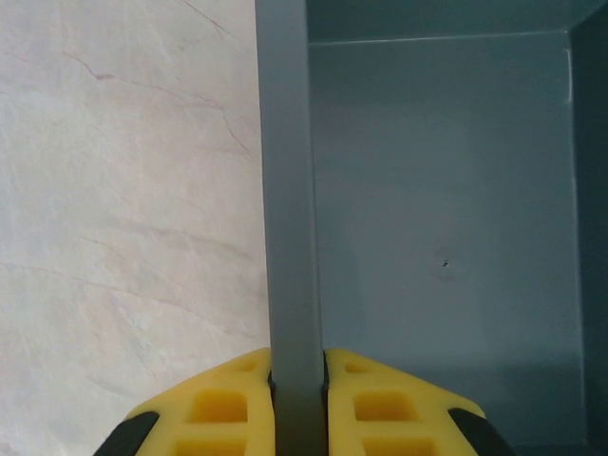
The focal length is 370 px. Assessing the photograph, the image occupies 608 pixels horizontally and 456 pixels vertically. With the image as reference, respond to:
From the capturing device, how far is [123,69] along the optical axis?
0.189 meters

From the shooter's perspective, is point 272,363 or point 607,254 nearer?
point 272,363

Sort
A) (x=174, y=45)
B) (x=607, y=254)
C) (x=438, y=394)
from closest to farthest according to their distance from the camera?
(x=438, y=394) < (x=607, y=254) < (x=174, y=45)

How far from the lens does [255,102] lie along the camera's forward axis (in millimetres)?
187

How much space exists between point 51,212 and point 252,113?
0.115 metres

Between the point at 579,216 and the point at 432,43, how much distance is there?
0.358 feet

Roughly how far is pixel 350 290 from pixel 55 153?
165mm

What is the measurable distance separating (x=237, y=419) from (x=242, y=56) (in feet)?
0.562

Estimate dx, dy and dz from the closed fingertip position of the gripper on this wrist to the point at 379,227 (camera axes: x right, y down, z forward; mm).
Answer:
(38, -36, 88)

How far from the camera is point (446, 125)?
0.180 meters

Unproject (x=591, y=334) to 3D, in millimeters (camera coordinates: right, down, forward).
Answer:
(138, 50, 174)

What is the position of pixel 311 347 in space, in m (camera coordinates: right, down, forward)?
(0.003, 0.023, 0.074)

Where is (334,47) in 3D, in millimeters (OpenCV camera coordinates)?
(18, -88, 179)

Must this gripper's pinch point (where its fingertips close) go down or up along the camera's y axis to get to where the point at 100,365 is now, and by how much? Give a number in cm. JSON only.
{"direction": "down", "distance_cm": 3.4}

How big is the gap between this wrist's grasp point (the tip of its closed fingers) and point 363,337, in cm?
9.5

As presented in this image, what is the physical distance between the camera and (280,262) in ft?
0.241

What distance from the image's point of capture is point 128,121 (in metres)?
0.189

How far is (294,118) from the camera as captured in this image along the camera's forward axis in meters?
0.073

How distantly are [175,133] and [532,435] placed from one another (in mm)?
230

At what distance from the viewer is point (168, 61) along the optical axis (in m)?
0.188

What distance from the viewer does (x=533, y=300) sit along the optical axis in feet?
0.590

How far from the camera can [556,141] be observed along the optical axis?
17.9cm

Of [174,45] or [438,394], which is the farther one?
[174,45]

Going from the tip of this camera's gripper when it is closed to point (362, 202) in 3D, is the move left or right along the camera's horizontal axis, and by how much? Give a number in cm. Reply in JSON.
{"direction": "right", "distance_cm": 3.0}

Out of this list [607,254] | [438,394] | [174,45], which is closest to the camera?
[438,394]

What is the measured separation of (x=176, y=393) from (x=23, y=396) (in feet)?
0.591
